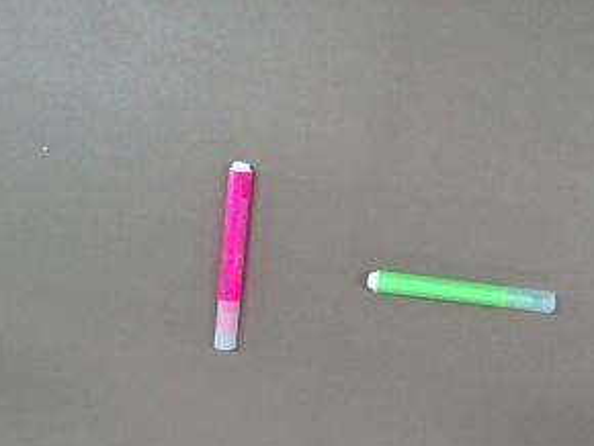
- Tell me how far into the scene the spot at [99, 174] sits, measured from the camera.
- ~58.3 cm.
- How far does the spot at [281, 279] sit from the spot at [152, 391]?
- ~12.7 cm.
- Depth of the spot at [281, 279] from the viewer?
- ~57.2 cm.
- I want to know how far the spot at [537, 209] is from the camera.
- ~54.9 cm.
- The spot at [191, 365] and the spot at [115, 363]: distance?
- ~5.6 cm.
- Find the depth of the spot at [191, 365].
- ~58.2 cm.
